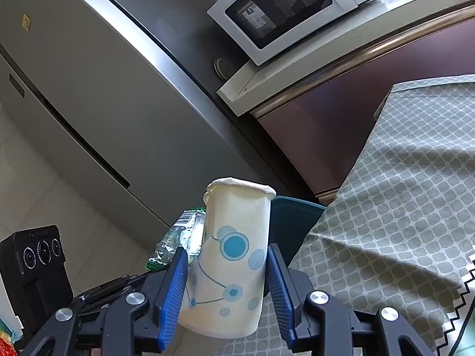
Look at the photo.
Query: To tow the patterned cloth at 409,234 closer to the centre of the photo, which side of it should the rope be tied to, left or right?
Result: Left.
Query: Turning the picture 90 degrees clockwise into portrait, which half would hold the patterned cloth at 409,234, the bottom or top?
Result: Bottom.
